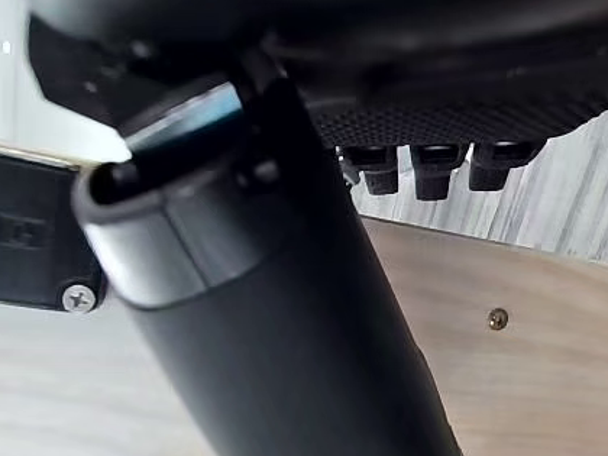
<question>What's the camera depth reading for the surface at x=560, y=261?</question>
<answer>15.5 cm</answer>
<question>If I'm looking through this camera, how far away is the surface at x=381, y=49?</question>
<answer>5.0 cm</answer>
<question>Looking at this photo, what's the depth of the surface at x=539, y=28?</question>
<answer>4.6 cm</answer>
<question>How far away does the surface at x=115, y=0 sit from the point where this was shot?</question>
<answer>4.9 cm</answer>
